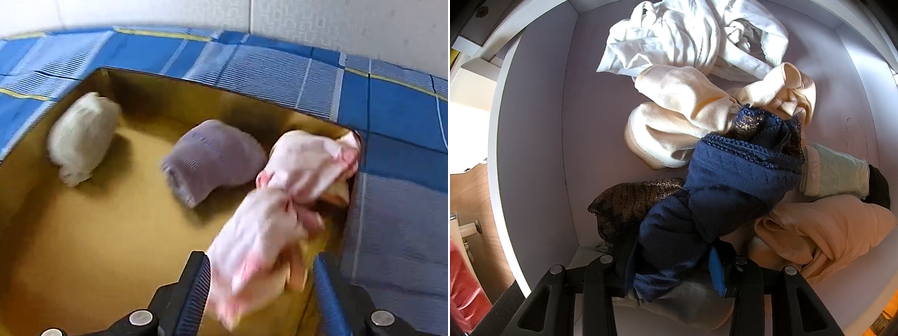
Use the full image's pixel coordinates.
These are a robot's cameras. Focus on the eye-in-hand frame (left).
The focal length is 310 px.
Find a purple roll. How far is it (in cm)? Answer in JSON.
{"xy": [213, 158], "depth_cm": 22.8}
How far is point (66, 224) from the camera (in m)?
0.231
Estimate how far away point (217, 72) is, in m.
0.355
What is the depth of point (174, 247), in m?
0.222
